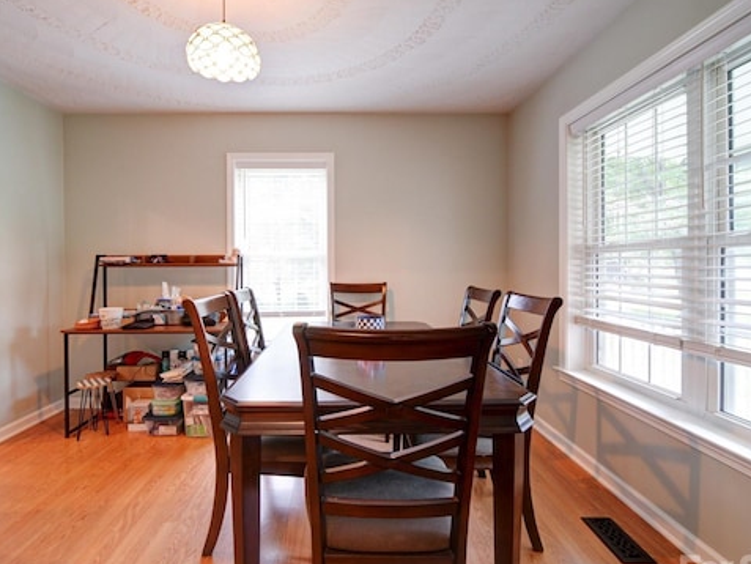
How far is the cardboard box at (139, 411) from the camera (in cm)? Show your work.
Edges: (137, 385), (137, 432)
Actual size ≈ 34.1 cm
Size in the image = 432 − 385 = 47 px
Focal length ≈ 390 px
Distance from the camera = focal length × actual size / size in the image = 390 × 34.1 / 47 = 283.0 cm
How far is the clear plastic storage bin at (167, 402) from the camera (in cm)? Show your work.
Edges: (167, 383), (167, 417)
Actual size ≈ 24.1 cm
Size in the image = 417 − 383 = 34 px
Distance from the camera = focal length × actual size / size in the image = 390 × 24.1 / 34 = 276.4 cm
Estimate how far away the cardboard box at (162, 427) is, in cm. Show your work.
Edges: (147, 427), (183, 425)
Actual size ≈ 26.5 cm
Size in the image = √((183 − 147)² + (427 − 425)²) = 36 px
Distance from the camera = focal length × actual size / size in the image = 390 × 26.5 / 36 = 287.1 cm
